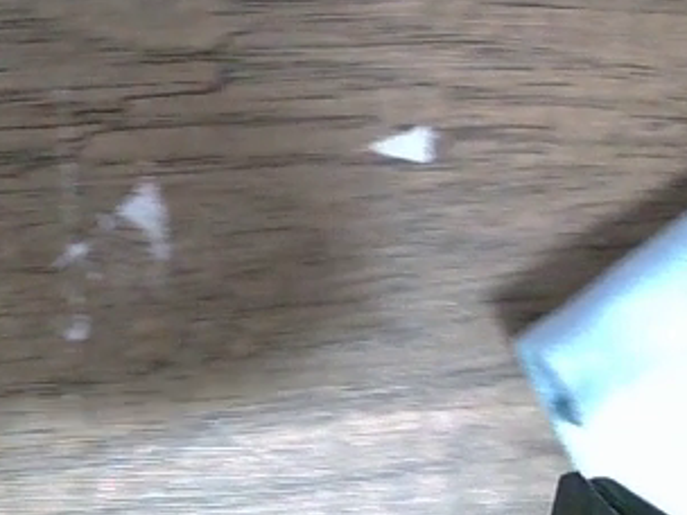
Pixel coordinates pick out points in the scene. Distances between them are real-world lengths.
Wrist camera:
Can you measure the spot at pixel (53, 276) to the spot at pixel (597, 62)?
=> Approximately 8.2 centimeters.
Can you measure the spot at pixel (73, 163) to the spot at pixel (394, 156)?
=> Approximately 4.4 centimeters.
Can you measure the spot at pixel (68, 213) to the spot at pixel (383, 312)?
=> Approximately 4.6 centimeters.
